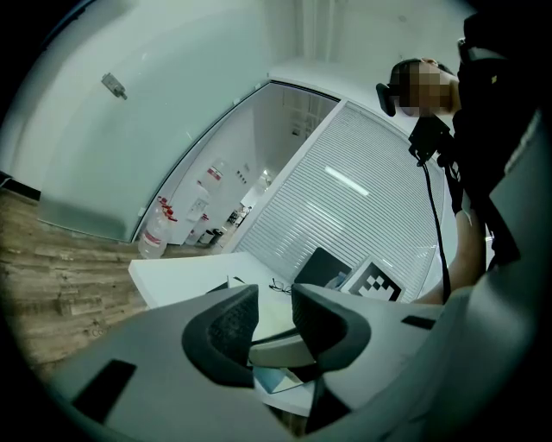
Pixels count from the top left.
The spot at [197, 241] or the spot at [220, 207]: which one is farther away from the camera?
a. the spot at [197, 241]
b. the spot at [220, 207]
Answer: b.
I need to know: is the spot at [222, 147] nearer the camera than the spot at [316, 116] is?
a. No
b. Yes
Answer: b.
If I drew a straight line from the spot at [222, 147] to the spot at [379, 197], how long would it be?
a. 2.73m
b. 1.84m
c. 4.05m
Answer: b.
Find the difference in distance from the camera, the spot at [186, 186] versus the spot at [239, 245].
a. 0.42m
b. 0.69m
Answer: b.
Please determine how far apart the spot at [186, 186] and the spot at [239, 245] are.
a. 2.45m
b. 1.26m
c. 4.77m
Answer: b.
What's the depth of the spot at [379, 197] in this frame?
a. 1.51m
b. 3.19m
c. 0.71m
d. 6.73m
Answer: c.
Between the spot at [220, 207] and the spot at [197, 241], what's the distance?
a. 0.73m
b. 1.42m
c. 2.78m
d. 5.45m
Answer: a.
